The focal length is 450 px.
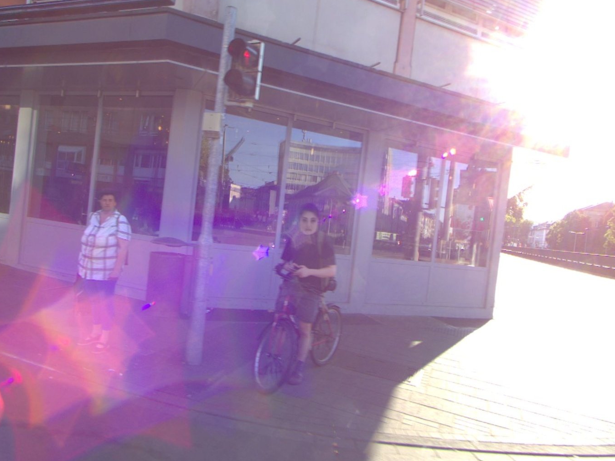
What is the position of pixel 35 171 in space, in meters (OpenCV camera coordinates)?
(-4.80, -1.00, 7.85)

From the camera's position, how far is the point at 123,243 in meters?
4.58

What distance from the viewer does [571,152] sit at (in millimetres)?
8677

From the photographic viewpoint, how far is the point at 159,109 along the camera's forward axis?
1001 centimetres

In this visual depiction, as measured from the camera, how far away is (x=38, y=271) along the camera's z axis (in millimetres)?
7565

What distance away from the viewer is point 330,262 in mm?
4295

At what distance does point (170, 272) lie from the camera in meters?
4.22

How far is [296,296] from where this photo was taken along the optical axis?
4.29m

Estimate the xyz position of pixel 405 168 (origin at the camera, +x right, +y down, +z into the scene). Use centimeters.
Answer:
(287, -174, 1326)

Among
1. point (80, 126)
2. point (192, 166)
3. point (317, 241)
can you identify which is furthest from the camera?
point (80, 126)

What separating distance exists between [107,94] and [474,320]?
7754mm

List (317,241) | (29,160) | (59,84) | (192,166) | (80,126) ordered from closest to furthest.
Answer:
1. (317,241)
2. (192,166)
3. (59,84)
4. (29,160)
5. (80,126)

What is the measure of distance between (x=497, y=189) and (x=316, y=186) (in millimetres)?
7272

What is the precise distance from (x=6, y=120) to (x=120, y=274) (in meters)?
9.99

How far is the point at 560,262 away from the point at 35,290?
2371 inches

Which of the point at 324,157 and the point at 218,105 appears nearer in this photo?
the point at 218,105

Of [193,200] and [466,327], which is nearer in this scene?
[193,200]

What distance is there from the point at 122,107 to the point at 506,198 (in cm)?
864

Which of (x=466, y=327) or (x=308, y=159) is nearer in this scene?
(x=466, y=327)

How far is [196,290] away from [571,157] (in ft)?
25.2

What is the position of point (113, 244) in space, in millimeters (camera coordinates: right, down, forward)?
(-1976, 141, 4538)

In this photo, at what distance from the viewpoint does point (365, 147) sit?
7.88 meters

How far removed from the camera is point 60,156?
15.9 m
